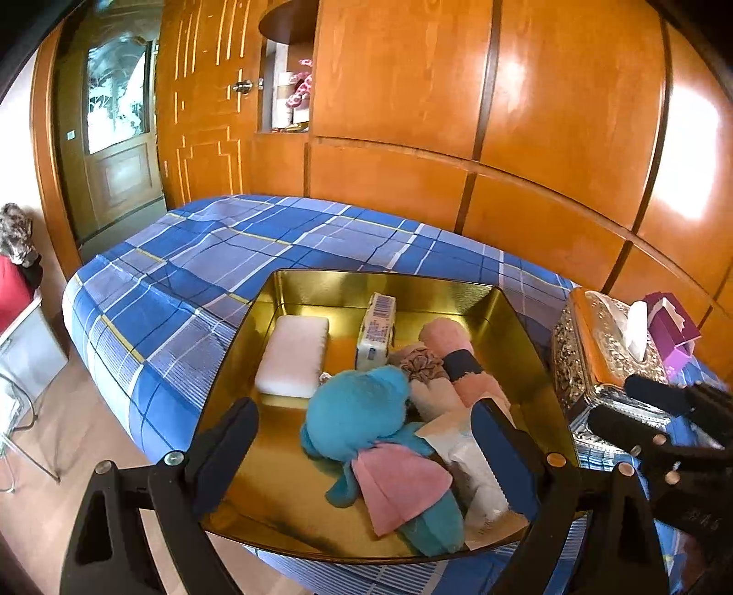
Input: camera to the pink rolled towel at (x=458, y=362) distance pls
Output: 9.6 in
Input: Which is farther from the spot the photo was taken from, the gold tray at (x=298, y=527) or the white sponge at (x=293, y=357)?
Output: the white sponge
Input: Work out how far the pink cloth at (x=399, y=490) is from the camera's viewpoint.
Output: 6.1 in
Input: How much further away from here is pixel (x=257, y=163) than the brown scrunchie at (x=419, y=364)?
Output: 17.1 in
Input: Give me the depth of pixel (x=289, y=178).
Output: 25.8 in
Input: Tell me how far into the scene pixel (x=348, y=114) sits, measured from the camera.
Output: 19.5 in
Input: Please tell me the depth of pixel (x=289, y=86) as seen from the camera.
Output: 28.5 in
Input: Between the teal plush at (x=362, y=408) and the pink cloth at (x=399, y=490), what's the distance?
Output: 2.4 in
